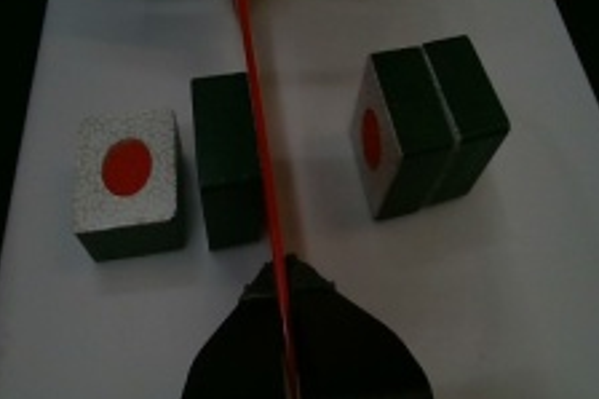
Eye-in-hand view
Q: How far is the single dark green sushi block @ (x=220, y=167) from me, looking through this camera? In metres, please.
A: 0.125
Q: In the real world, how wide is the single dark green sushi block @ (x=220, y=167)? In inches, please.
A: 0.7
